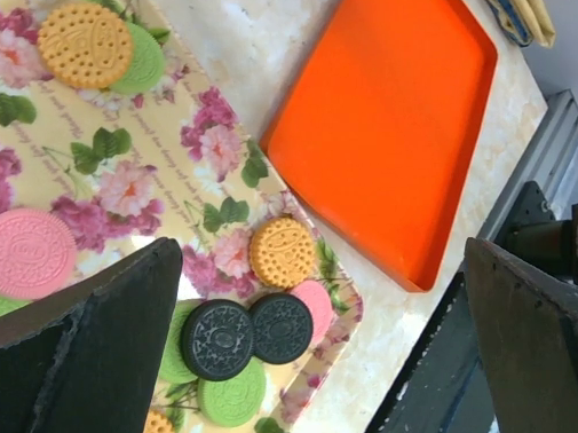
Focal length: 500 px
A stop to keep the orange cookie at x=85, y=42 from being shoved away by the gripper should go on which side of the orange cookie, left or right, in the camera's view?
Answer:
left
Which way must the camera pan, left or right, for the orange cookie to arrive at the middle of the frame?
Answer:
left
